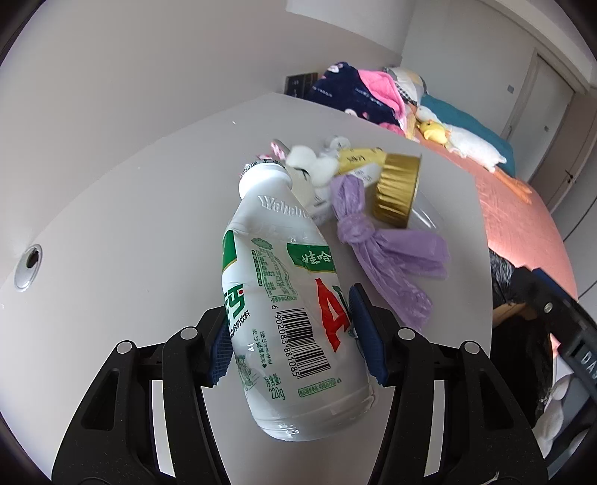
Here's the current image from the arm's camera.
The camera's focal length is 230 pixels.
the white plastic drink bottle @ 287,295 camera distance:
88 mm
the surface at 273,372 compared to the grey worktop @ 123,231, nearer:
The surface at 273,372
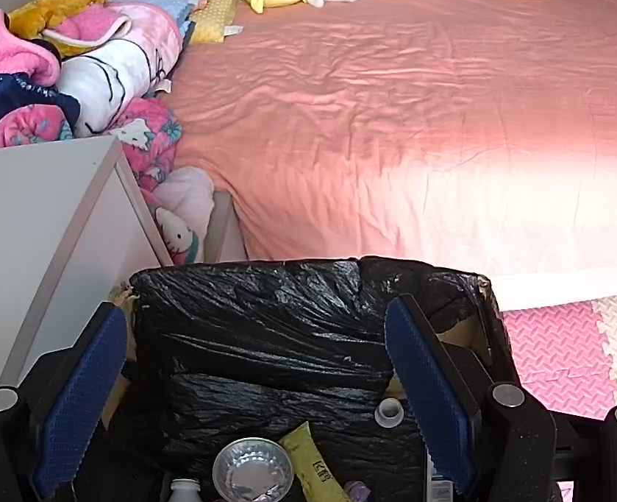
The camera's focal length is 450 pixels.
the crinkled foil cup @ 253,474 camera distance:
438 mm
the surface at 395,132 compared to the yellow tube @ 326,489, nearer:
The yellow tube @ 326,489
